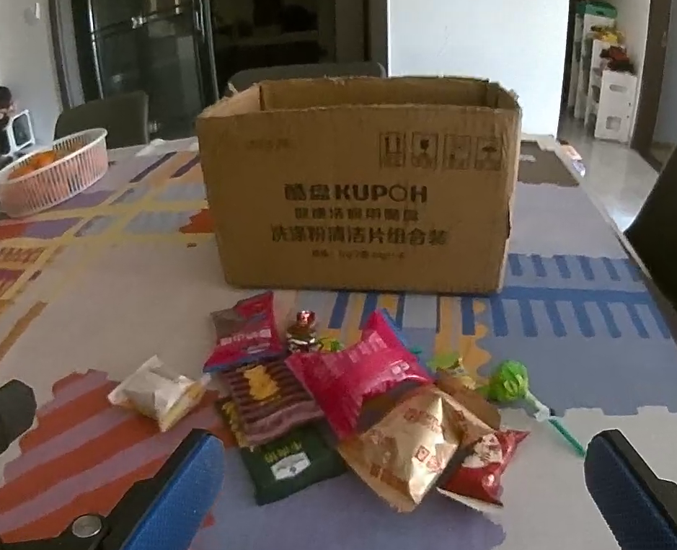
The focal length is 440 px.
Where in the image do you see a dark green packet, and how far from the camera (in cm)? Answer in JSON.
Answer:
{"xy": [290, 460], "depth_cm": 22.3}

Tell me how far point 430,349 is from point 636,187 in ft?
8.910

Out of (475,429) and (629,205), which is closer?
(475,429)

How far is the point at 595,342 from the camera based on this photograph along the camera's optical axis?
284 millimetres

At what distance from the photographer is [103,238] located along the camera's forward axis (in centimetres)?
51.0

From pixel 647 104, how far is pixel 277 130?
3623mm

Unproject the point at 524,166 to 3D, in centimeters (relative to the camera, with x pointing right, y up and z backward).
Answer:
(25.9, 15.7, -57.9)

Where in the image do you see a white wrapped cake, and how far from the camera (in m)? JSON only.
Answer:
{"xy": [156, 390], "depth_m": 0.254}

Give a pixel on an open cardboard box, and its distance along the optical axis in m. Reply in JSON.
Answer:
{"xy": [358, 194], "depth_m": 0.309}

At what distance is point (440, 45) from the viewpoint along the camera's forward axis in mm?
1308

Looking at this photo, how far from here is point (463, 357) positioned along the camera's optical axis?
290 millimetres

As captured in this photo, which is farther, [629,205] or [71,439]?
[629,205]

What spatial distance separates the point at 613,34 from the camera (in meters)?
2.879

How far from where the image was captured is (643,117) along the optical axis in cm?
274.8

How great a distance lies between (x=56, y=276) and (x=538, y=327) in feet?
1.653

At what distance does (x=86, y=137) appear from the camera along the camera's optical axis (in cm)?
77.8

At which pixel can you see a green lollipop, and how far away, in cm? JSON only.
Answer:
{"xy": [510, 380], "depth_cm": 24.2}

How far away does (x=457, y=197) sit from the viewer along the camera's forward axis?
295 mm

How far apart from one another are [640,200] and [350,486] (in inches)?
104.05

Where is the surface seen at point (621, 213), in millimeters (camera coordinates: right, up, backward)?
(1484, 354, -2006)

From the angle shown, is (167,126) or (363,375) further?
(167,126)

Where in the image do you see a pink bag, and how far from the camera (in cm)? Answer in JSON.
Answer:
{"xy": [358, 376], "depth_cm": 23.6}

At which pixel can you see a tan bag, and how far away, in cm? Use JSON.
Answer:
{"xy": [409, 442], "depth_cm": 20.1}
